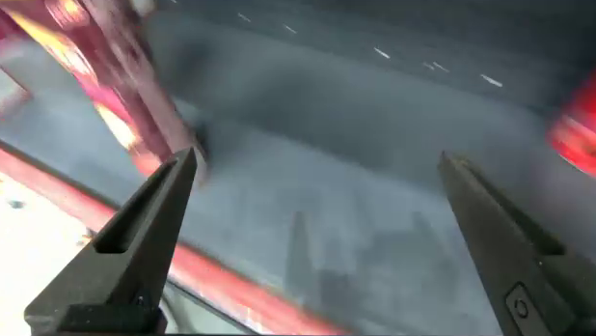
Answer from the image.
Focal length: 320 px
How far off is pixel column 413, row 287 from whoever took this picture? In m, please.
0.278 meters
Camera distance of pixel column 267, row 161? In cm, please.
35.0 centimeters
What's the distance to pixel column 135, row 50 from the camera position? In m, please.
0.219 meters
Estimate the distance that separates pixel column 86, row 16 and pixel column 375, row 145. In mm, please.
286 millimeters
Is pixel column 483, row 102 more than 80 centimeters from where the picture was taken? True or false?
false
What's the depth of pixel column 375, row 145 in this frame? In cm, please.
36.3 centimeters
